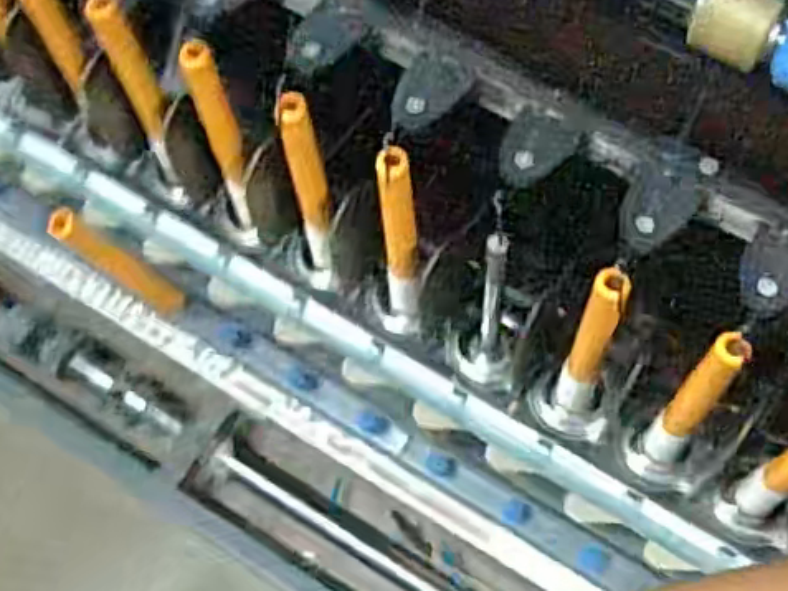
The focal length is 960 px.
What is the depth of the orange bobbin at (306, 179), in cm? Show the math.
Endpoints: (284, 91), (329, 267)
True span ~ 11.9 cm
Span in pixels = sqrt((329 - 284)**2 + (267 - 91)**2) = 182 px
Depth = focal length * true span / span in pixels = 960 * 11.9 / 182 = 62.8 cm
